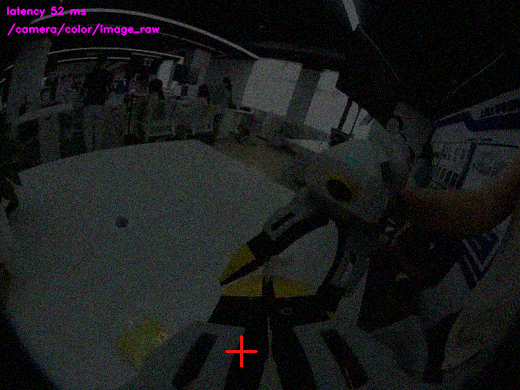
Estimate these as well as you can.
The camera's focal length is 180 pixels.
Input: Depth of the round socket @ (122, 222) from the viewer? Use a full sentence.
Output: Along the camera's viewing axis, the round socket @ (122, 222) is 382 mm out.
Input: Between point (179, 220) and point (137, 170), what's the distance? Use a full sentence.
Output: Measured in 3D, the distance from point (179, 220) to point (137, 170) is 351 mm.
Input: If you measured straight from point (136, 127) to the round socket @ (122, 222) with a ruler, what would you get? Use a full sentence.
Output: Taking depth into account, point (136, 127) and the round socket @ (122, 222) are 2421 mm apart.
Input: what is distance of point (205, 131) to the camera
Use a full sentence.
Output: The camera sees point (205, 131) at a depth of 2972 mm.
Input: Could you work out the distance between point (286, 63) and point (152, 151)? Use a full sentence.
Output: From point (286, 63) to point (152, 151) it is 5486 mm.
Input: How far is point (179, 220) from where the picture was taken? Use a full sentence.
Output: The distance between the lens and point (179, 220) is 474 mm.
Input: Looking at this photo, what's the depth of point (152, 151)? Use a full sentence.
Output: The camera is separated from point (152, 151) by 815 mm.
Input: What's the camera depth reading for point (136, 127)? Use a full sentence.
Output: The range from the camera to point (136, 127) is 2055 mm.
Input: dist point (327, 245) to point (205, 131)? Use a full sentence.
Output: The real-world distance between point (327, 245) and point (205, 131) is approximately 2966 mm.
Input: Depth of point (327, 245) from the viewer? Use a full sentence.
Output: The camera's distance to point (327, 245) comes out to 566 mm.
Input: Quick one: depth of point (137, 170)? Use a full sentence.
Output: The camera sees point (137, 170) at a depth of 617 mm.
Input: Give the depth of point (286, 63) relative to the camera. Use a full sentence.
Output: The range from the camera to point (286, 63) is 4539 mm.
